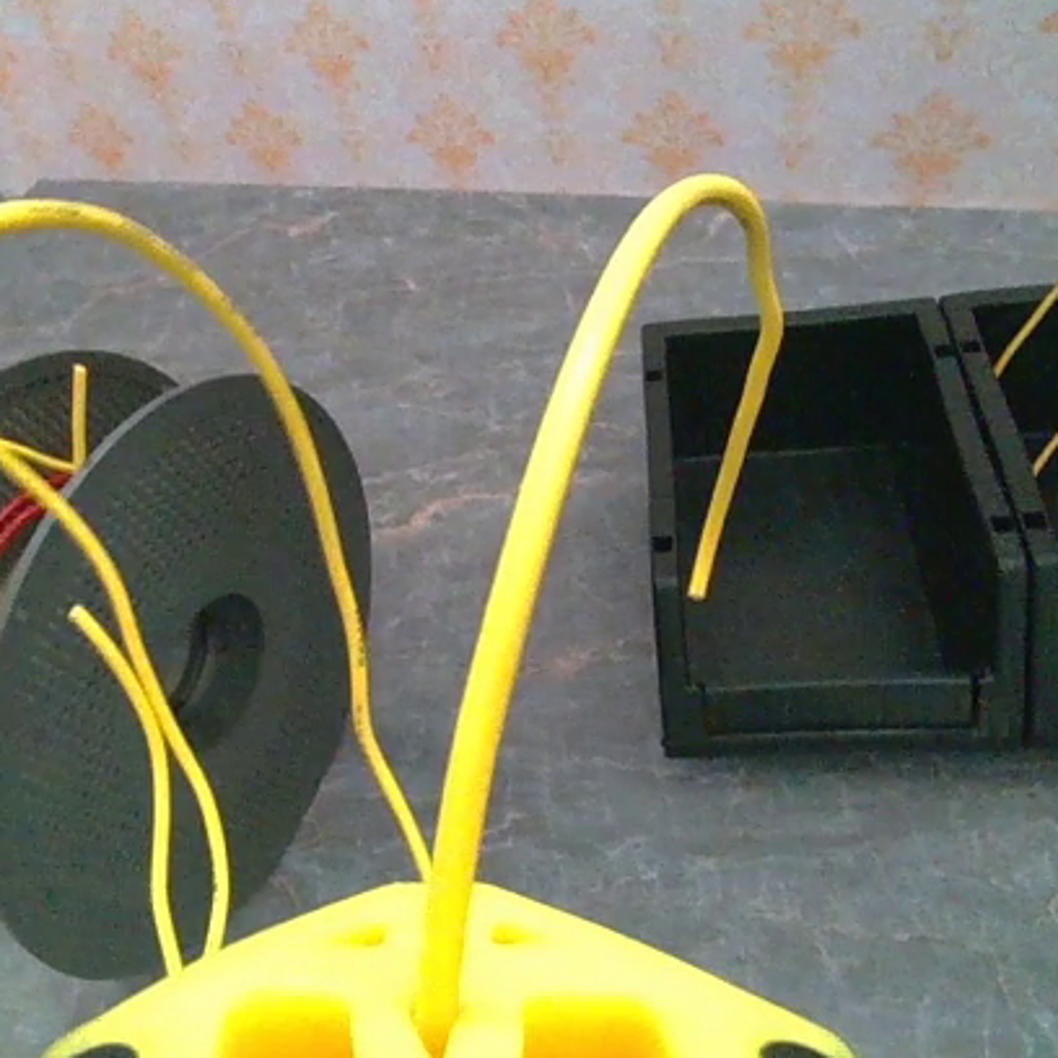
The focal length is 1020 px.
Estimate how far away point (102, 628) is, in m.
0.277
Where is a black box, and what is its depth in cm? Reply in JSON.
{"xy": [862, 618], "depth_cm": 41.2}
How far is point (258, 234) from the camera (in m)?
0.693
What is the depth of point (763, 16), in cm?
53.5
